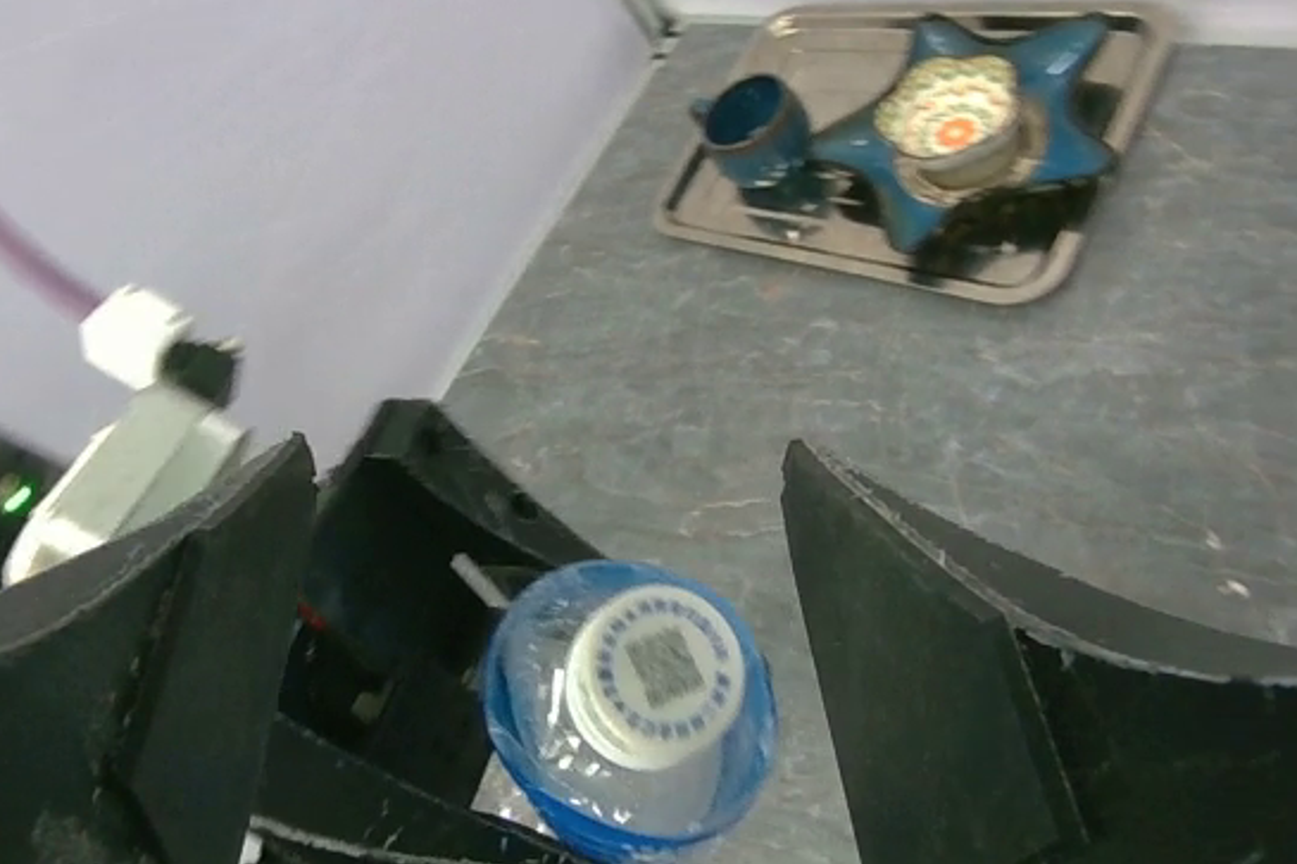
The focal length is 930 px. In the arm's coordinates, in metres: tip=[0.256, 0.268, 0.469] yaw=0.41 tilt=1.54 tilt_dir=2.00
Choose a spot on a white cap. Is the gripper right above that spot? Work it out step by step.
White cap: pixel (655, 662)
Going straight down, the gripper lands at: (1058, 859)
Offset right in the picture ≈ -0.012 m
Offset up in the picture ≈ -0.013 m (as if seen from straight overhead; perspective puts the point's pixel above the landing spot)
Picture right, in the arm's axes = (cos(yaw), sin(yaw)) = (cos(0.41), sin(0.41)) = (0.917, 0.399)
Picture up, in the arm's axes = (-sin(yaw), cos(yaw)) = (-0.399, 0.917)
Move = offset right × picture right + offset up × picture up = -0.012 × (0.917, 0.399) + (-0.013) × (-0.399, 0.917) = (-0.006, -0.017) m
New position = tip + move = (0.256, 0.268) + (-0.006, -0.017) = (0.250, 0.251) m
Distance to move = √((-0.006)² + (-0.017)²) = 0.018 m
Lined up (within 0.02 m)? 0.018 < 0.02, so yes
